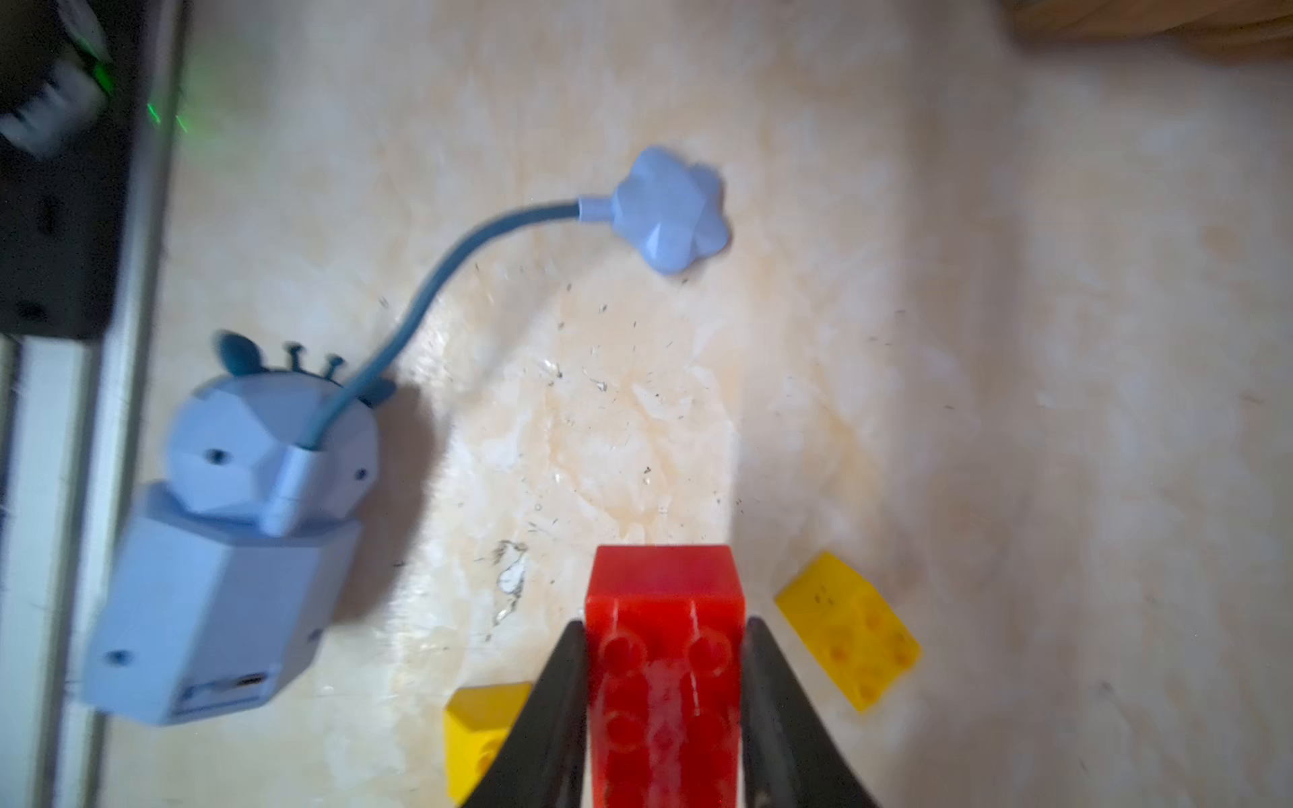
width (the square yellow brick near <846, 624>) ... 0.031 metres
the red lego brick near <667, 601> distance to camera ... 0.088 metres
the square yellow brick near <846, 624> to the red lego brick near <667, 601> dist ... 0.106 metres
